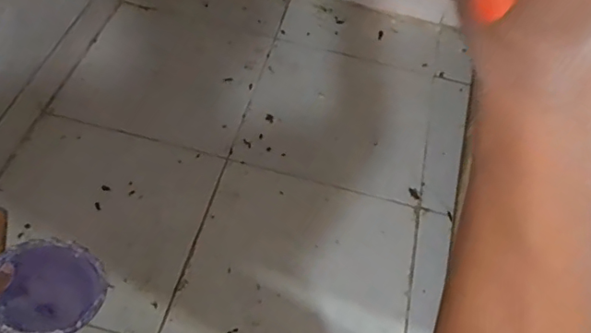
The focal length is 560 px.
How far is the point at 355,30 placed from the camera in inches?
56.02

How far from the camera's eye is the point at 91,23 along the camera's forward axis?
1.25 m

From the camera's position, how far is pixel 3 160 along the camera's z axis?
40.97 inches

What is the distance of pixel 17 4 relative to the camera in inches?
38.90

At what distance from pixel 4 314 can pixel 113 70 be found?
746 mm

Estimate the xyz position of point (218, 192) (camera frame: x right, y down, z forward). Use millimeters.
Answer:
(-149, 50, 1085)

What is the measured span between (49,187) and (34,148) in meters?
0.11

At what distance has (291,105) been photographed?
1248 mm

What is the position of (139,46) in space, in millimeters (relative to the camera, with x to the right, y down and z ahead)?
(-361, -277, 1291)

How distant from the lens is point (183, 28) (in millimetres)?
1350

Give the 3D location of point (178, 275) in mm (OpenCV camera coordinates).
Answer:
(-204, 190, 967)

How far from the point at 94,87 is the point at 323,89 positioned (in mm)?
506

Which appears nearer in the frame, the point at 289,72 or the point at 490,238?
the point at 490,238

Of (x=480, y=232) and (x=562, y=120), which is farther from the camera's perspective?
(x=480, y=232)

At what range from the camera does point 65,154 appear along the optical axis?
108.7cm

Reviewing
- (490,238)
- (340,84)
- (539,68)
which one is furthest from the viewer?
(340,84)

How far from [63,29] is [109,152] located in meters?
0.27

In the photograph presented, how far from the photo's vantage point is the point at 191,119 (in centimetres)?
119.5

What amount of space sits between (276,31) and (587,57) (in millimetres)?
1234

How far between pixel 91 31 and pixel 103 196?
1.413 feet

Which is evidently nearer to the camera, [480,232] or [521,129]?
[521,129]

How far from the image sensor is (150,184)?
1079mm

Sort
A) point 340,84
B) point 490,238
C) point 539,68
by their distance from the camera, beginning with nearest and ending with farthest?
point 539,68
point 490,238
point 340,84
